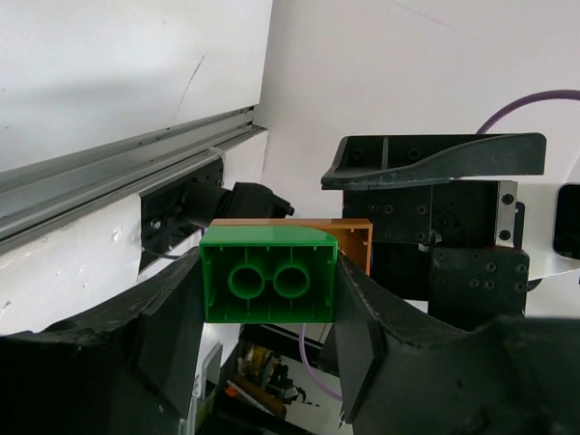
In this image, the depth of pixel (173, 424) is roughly 0.095 m.
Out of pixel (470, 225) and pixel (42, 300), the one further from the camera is pixel (42, 300).
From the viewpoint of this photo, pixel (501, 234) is 0.218 m away.
